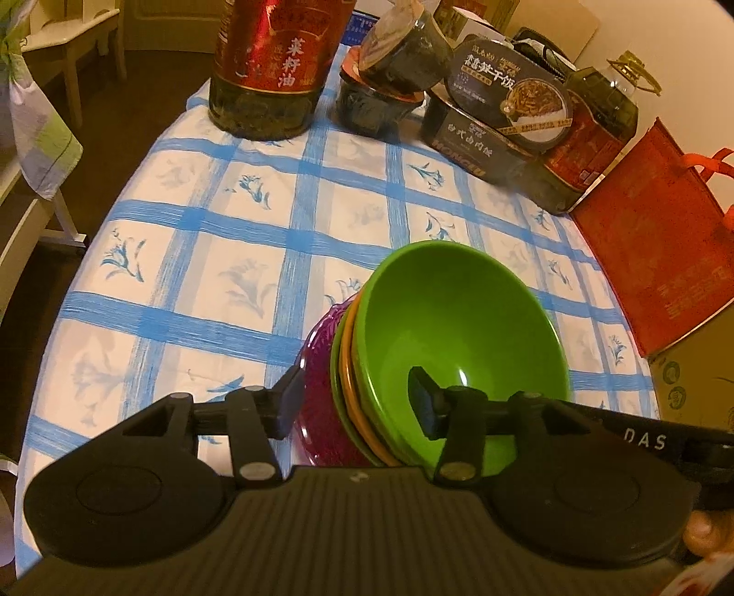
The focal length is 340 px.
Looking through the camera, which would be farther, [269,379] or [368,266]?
[368,266]

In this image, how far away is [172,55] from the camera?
4.216 ft

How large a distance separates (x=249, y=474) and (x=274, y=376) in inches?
8.39

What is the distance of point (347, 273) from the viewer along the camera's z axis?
0.338 m

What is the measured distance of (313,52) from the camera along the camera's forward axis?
12.82 inches

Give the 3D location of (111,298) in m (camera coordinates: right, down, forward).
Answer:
(-0.216, 0.007, 0.244)

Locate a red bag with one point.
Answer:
[656,257]

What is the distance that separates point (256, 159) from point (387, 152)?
0.193 m

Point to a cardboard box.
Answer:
(697, 367)

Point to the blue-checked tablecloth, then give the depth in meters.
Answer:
(220,257), 0.301 meters

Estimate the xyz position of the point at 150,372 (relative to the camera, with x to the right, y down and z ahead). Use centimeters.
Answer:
(-16.4, 6.5, 22.9)

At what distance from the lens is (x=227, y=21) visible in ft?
0.932

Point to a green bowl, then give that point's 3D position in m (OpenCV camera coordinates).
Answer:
(464,335), at (0.077, 0.033, 0.241)

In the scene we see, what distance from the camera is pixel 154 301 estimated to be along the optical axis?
0.258 m

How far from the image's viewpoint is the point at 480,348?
9.39 inches

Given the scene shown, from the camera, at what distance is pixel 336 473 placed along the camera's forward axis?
60 mm

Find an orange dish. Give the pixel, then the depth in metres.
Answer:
(348, 380), 0.164 metres

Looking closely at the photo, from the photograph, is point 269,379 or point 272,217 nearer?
point 269,379

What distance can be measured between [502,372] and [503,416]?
0.149 m

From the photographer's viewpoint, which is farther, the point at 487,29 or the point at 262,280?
the point at 487,29

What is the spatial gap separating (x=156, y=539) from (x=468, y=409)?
3.38 inches

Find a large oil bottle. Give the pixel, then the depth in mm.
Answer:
[275,69], 328 mm

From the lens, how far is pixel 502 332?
0.232 m
